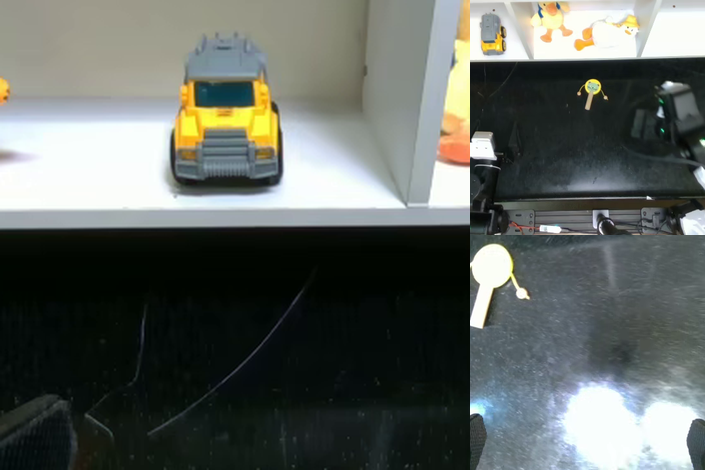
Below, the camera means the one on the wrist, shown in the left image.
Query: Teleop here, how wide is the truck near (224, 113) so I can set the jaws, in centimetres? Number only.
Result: 5.2
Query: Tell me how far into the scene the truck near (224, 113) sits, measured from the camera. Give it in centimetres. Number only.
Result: 28.0
